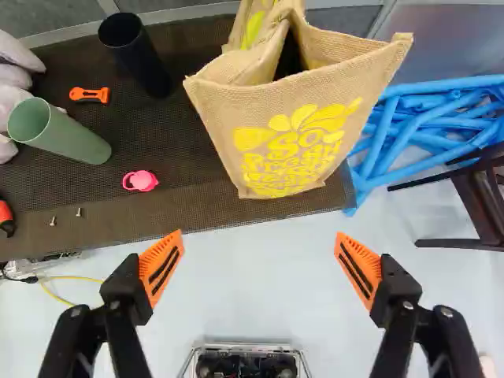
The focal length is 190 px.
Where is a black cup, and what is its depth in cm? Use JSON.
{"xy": [134, 53], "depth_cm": 36.2}
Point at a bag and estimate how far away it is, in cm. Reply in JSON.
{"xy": [288, 138], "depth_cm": 23.3}
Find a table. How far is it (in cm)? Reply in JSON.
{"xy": [102, 212], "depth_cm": 46.0}
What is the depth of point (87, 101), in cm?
49.2
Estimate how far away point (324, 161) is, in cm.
31.6
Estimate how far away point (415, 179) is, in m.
1.148
